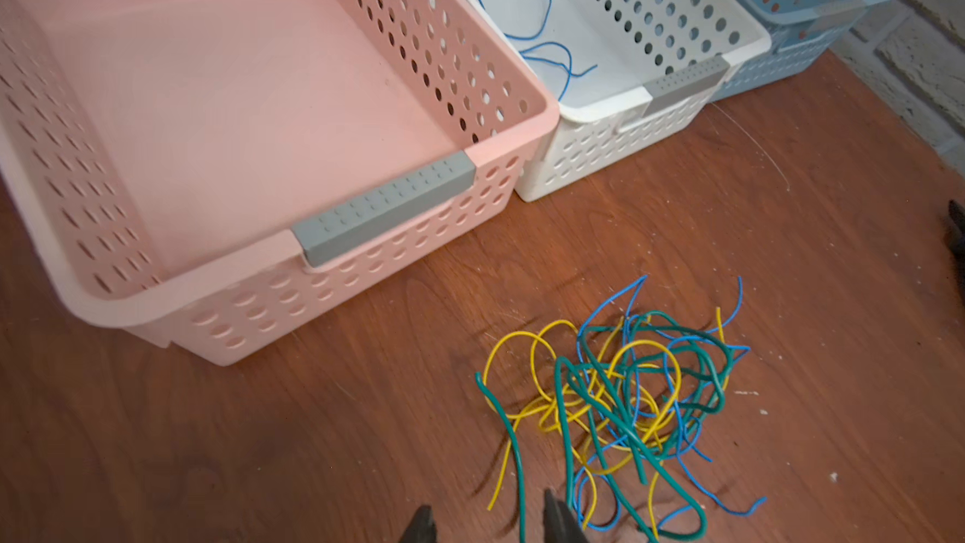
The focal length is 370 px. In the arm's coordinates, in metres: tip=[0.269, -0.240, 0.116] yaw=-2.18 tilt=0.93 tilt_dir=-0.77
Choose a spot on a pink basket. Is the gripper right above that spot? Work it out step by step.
Pink basket: at (262, 314)
Going straight down, the gripper lands at: (453, 501)
Error right in the picture ≈ -0.094 m
Error up in the picture ≈ 0.073 m
Picture right, in the arm's axes = (cos(yaw), sin(yaw)) = (cos(-2.18), sin(-2.18)) = (-0.572, -0.820)
Picture up, in the arm's axes = (-sin(yaw), cos(yaw)) = (0.820, -0.572)
Move = error right × picture right + error up × picture up = -0.094 × (-0.572, -0.820) + 0.073 × (0.820, -0.572) = (0.114, 0.035) m
New position = tip + move = (0.269, -0.240) + (0.114, 0.035) = (0.383, -0.205) m
Distance to move = √(0.114² + 0.035²) = 0.119 m
Lined up (within 0.02 m)? 0.119 ≥ 0.02, so no
